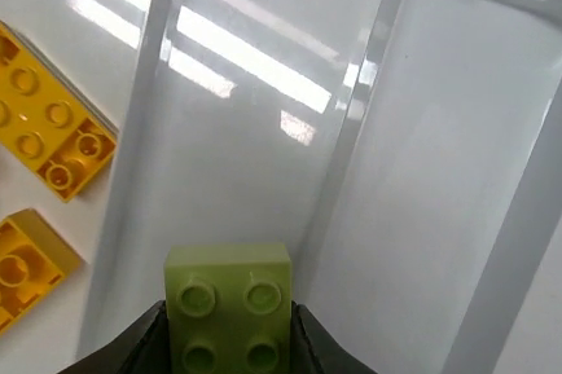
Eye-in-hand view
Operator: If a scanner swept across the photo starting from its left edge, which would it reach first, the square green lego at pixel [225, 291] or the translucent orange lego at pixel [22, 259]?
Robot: the translucent orange lego
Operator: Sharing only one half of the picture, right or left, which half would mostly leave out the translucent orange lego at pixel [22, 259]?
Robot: right
